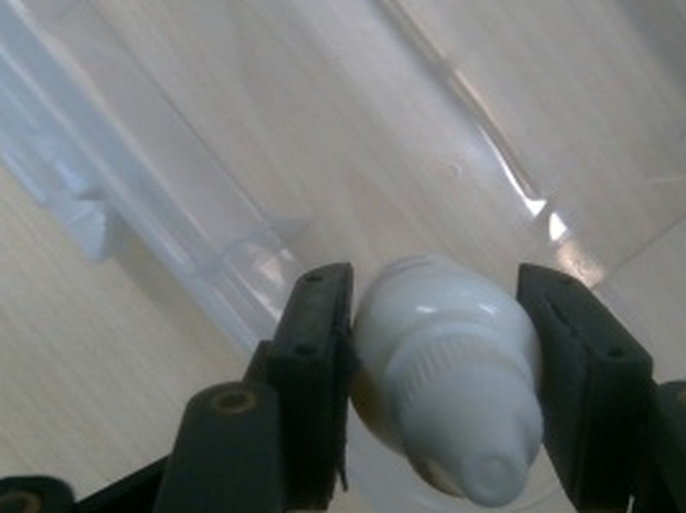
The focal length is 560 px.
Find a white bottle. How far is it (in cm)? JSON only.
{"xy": [444, 393], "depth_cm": 7.4}
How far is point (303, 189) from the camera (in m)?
0.22
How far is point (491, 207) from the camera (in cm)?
22.5
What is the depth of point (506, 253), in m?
0.23
